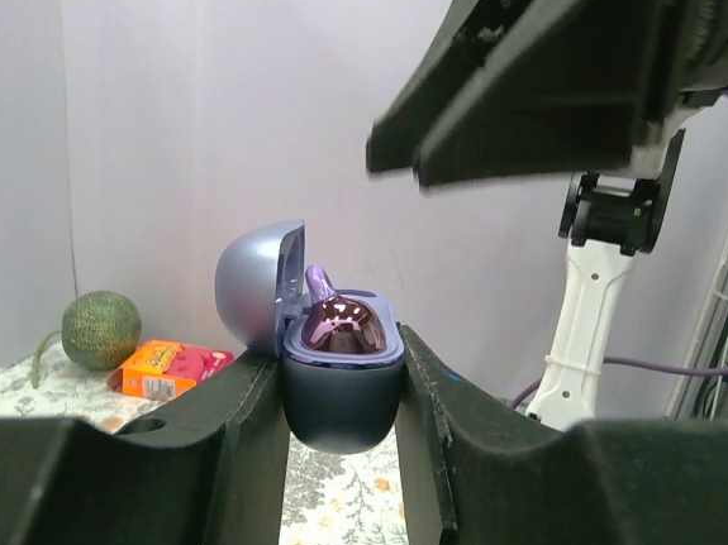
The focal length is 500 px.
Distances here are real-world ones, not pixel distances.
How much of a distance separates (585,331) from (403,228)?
0.343 m

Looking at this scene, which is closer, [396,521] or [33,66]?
[396,521]

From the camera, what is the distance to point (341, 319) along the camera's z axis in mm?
106

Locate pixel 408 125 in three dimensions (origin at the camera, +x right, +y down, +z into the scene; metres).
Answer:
(0.015, -0.050, 0.171)

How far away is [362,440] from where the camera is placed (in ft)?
0.350

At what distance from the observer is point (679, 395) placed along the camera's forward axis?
0.743 m

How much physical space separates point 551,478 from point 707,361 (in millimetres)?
821

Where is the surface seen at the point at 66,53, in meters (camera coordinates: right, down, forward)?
(-0.483, -0.355, 0.783)

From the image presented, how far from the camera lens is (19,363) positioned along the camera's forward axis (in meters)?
0.758

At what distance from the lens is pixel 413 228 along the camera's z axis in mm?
754

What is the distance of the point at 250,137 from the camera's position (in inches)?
30.00

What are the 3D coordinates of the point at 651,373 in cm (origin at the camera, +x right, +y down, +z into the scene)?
(43.6, 15.4, 76.0)

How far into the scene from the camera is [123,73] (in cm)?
77.3

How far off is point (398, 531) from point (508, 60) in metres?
0.513

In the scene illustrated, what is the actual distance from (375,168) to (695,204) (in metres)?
0.681

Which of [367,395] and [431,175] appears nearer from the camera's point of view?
[367,395]

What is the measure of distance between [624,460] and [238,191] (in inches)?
31.51

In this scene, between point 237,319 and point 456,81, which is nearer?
point 237,319

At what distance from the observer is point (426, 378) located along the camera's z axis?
3.97 inches

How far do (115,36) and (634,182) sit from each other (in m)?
0.764

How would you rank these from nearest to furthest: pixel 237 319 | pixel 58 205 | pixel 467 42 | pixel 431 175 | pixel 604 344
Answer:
pixel 237 319, pixel 431 175, pixel 467 42, pixel 604 344, pixel 58 205

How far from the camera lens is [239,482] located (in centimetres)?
7.4

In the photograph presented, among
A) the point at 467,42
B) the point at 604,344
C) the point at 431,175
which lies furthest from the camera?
the point at 604,344
